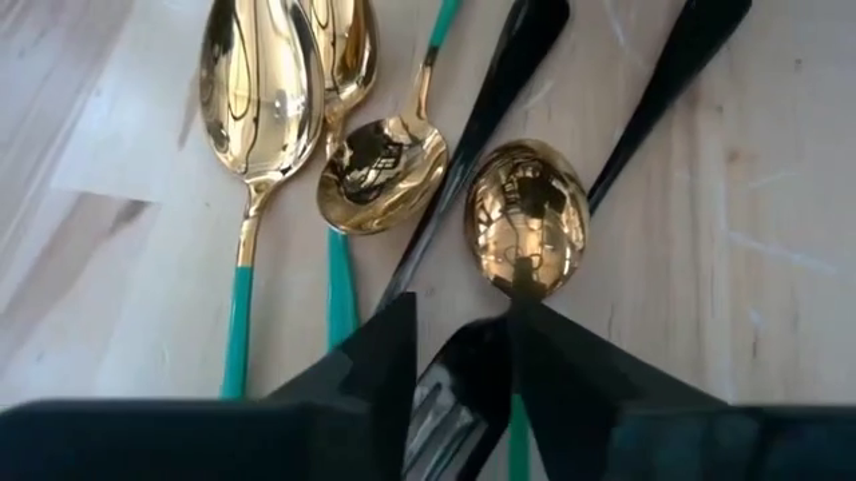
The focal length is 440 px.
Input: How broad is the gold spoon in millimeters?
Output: 35
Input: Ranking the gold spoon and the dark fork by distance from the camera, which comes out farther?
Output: dark fork
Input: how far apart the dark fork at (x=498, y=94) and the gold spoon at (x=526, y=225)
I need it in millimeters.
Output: 54
